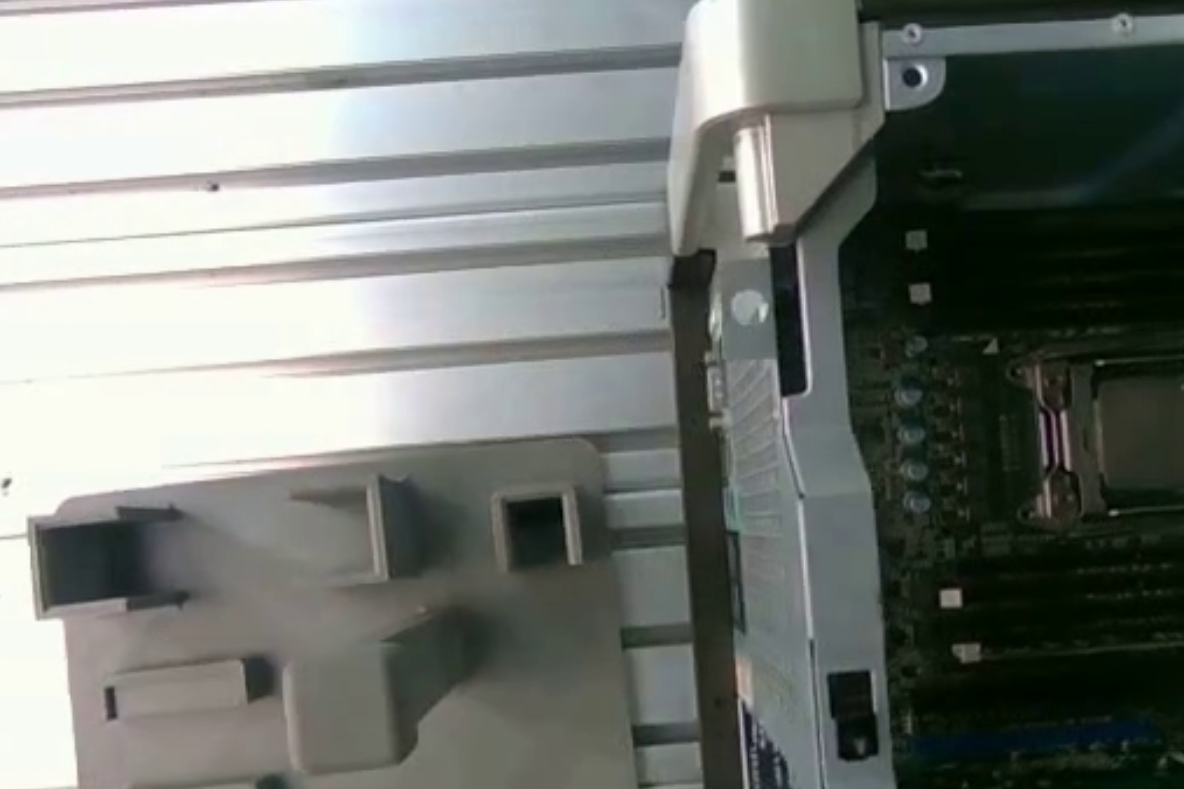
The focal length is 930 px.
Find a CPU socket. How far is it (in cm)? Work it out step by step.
Pixel: (1143, 423)
Opposite edges: (1129, 343), (1146, 518)
Size in the image = √((1146 − 1129)² + (518 − 343)²) = 176 px
Real size ≈ 6.8 cm
Depth = focal length × real size ÷ size in the image = 930 × 6.8 ÷ 176 = 35.9 cm
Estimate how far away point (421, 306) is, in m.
0.376
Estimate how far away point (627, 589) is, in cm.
37.4
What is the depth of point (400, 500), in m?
0.353
